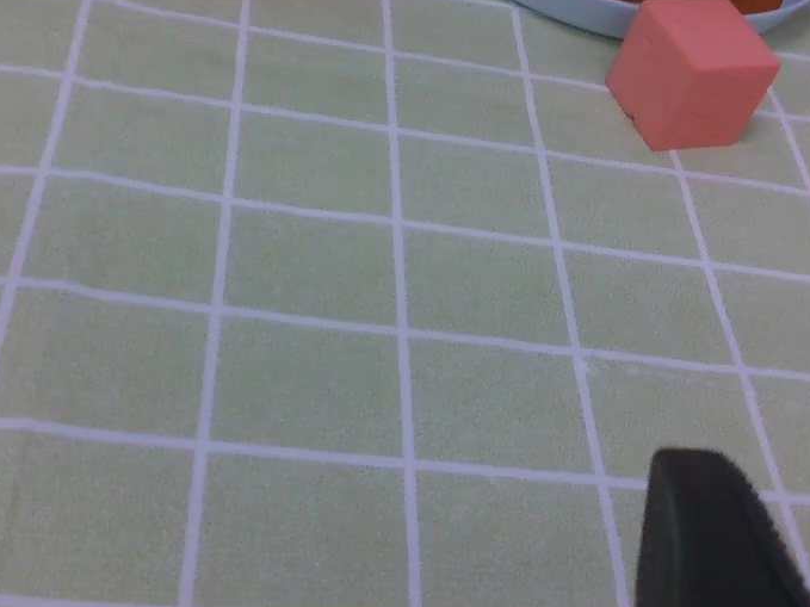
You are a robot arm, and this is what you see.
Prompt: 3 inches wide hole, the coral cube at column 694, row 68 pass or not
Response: Yes

